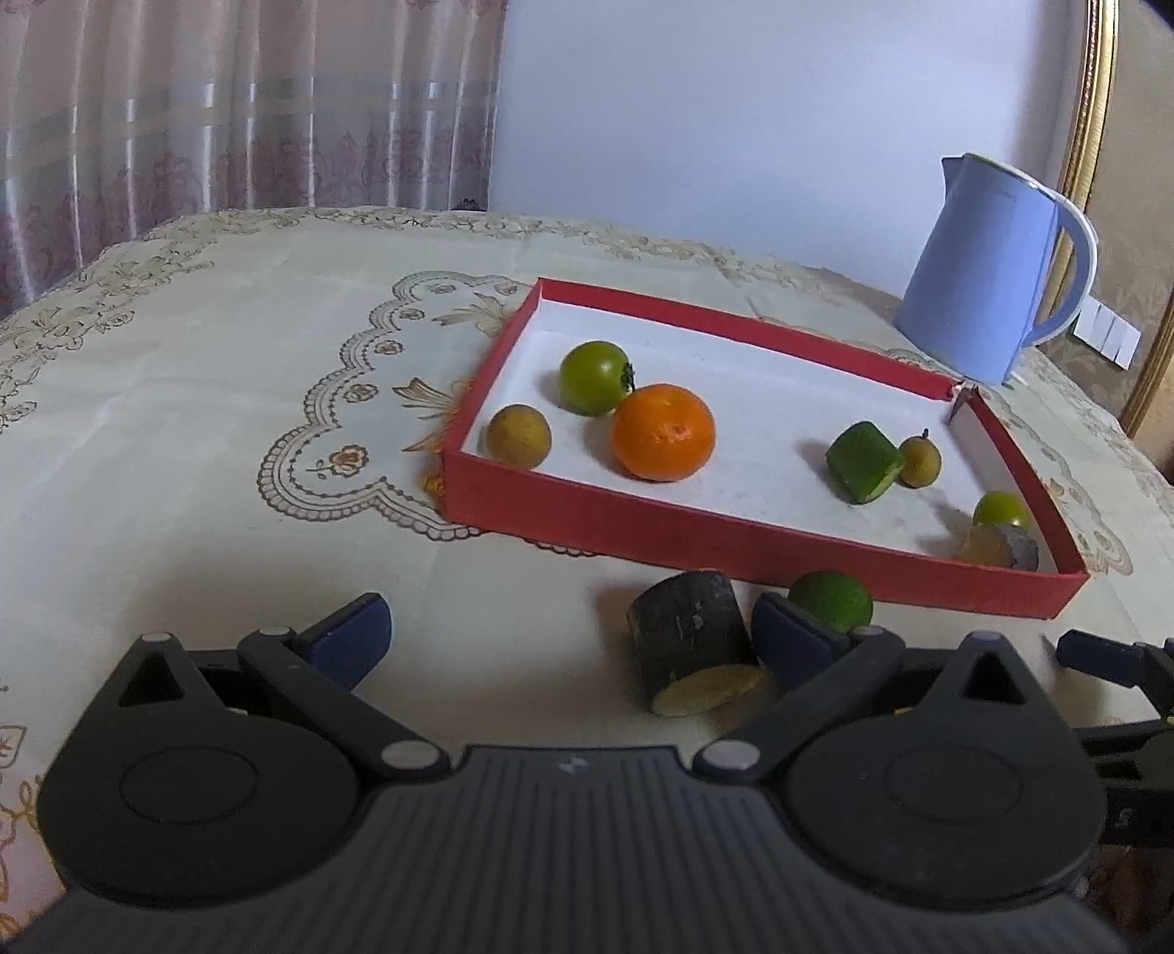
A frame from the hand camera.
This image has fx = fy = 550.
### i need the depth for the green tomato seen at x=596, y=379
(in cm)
25.3 cm

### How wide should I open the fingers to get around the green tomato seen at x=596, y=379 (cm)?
3.5 cm

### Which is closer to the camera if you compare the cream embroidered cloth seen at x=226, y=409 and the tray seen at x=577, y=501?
the tray

